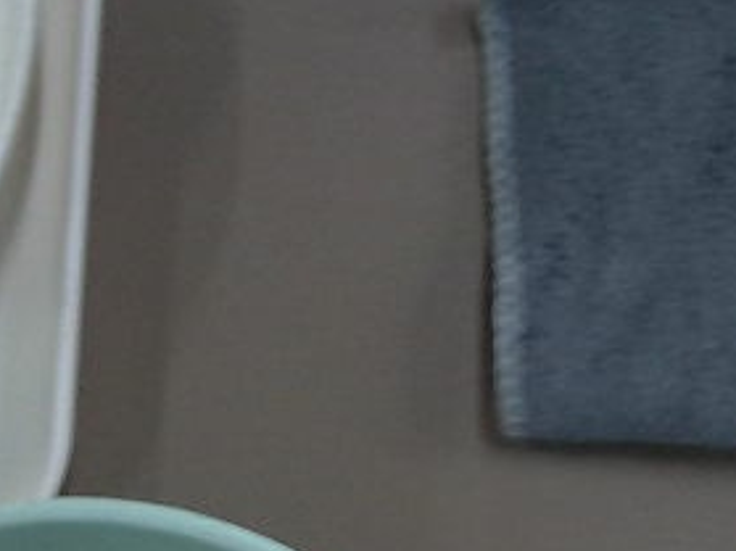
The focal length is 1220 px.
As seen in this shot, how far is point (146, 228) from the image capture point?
284 millimetres

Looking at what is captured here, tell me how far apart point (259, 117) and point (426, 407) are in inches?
2.99

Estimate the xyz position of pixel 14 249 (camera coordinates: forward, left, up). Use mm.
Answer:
(285, 79, 6)

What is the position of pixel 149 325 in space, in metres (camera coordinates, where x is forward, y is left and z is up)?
(0.282, 0.049, -0.012)

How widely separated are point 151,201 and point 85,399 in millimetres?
47

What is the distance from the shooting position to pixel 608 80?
26.8cm

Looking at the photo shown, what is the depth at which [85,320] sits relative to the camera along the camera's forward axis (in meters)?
0.28

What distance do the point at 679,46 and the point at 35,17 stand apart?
144 mm

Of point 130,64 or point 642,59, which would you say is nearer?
point 642,59

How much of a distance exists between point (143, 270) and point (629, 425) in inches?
4.51

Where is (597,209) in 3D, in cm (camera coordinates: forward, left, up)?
(26.4, -5.0, 1.4)

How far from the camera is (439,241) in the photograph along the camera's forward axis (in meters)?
0.28

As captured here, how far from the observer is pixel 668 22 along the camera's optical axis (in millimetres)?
267

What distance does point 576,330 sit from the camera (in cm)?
25.8

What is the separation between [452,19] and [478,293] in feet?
0.21

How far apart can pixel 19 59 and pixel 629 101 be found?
13.0 centimetres

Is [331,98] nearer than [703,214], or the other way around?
[703,214]

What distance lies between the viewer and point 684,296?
25.9 centimetres

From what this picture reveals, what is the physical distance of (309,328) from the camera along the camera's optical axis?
0.28m

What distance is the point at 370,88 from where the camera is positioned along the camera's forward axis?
0.28 meters
